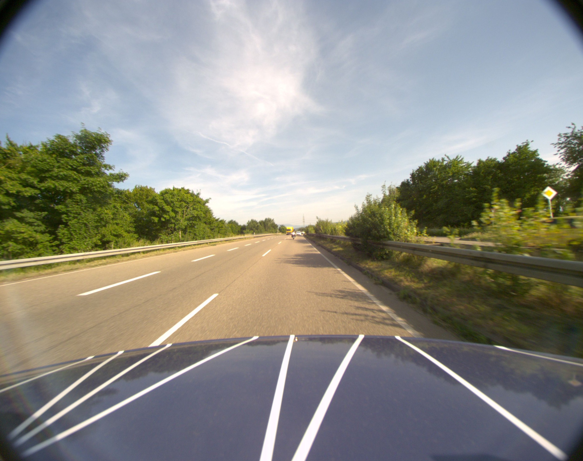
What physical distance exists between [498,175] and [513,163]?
1915 millimetres

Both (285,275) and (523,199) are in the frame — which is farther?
(523,199)

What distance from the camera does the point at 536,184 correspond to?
25887 millimetres

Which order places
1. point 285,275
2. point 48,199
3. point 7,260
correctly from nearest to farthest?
1. point 285,275
2. point 7,260
3. point 48,199

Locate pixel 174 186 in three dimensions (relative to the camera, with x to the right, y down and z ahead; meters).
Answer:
(-20.15, -7.91, 34.81)

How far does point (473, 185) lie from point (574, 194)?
11381 mm

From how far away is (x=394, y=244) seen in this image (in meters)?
7.01

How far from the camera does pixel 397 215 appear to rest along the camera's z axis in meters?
7.39

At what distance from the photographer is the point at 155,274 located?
8.73 meters

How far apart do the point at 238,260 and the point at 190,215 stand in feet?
49.8

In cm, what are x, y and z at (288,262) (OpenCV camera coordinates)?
(-20, 155, 1086)

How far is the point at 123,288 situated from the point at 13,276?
18.0 ft

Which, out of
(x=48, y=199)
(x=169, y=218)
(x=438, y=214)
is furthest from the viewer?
(x=438, y=214)

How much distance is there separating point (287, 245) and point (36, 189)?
17.1 meters

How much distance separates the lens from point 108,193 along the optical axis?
11978 millimetres

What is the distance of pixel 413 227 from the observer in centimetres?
727

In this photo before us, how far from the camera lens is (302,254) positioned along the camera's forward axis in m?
14.0

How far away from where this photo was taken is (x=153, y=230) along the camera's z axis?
1096 inches

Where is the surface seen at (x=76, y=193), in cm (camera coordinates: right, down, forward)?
(-1161, -211, 1102)

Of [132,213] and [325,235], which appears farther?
[132,213]

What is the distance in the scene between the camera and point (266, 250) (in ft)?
57.0

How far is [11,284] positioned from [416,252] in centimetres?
1348

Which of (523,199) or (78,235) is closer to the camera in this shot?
(78,235)
